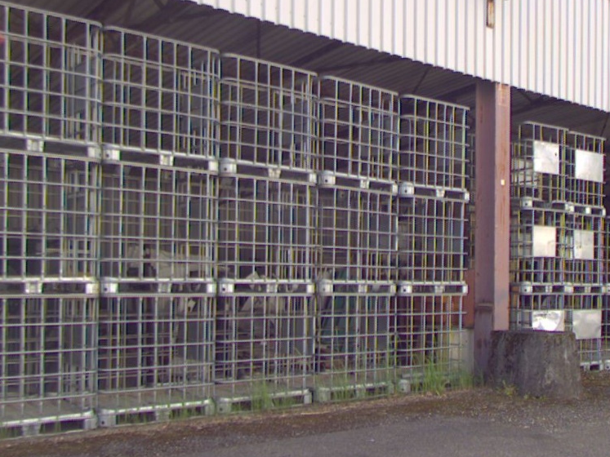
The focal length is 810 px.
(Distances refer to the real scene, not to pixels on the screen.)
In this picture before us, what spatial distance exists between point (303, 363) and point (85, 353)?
3811 millimetres

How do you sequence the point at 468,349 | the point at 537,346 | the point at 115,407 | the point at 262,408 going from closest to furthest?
1. the point at 115,407
2. the point at 262,408
3. the point at 537,346
4. the point at 468,349

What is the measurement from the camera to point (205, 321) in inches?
314

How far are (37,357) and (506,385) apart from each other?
17.9 ft

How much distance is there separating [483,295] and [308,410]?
11.7ft

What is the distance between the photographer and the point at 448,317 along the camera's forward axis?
12045mm

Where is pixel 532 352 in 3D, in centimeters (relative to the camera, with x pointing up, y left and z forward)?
(-146, -276, 966)

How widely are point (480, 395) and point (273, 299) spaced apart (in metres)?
2.68

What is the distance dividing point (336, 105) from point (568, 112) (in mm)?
11974

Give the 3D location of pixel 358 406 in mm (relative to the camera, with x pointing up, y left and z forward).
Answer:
(-1845, -574, 8569)

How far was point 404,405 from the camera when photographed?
28.4 feet

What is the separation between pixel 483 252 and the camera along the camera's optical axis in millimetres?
10842

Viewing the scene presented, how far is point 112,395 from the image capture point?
309 inches

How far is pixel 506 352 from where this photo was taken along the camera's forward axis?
391 inches

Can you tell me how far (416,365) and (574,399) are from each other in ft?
6.17

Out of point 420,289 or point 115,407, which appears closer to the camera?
point 115,407

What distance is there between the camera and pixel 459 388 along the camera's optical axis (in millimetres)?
9785

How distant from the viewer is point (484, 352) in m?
10.6

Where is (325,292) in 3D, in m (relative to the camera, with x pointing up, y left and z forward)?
(-0.82, -0.28, 10.74)

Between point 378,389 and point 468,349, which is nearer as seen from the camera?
point 378,389

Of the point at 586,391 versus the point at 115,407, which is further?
the point at 586,391

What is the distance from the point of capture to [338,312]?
8.86m

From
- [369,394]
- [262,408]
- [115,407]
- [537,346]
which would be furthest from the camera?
[537,346]
